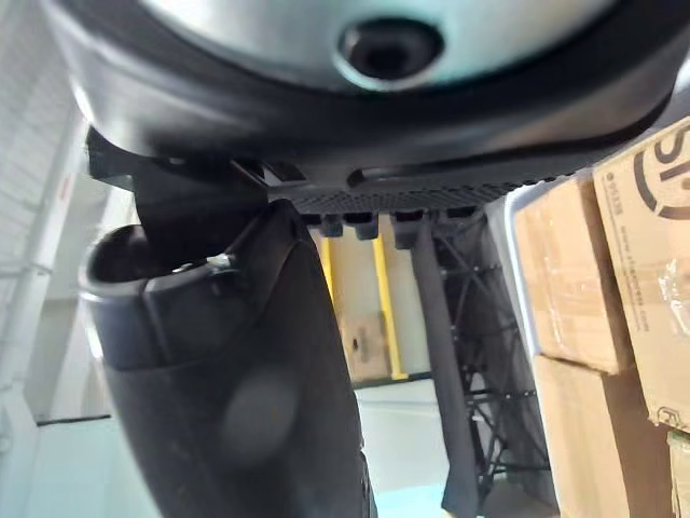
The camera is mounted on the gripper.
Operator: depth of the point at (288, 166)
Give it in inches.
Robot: 2.4 in
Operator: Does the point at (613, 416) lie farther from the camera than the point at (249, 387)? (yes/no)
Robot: yes
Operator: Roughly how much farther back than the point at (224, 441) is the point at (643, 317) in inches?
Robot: 10.0 in
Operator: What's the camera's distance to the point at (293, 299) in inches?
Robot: 2.7 in
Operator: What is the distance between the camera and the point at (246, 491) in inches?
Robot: 2.4 in
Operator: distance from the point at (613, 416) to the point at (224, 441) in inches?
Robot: 17.5 in
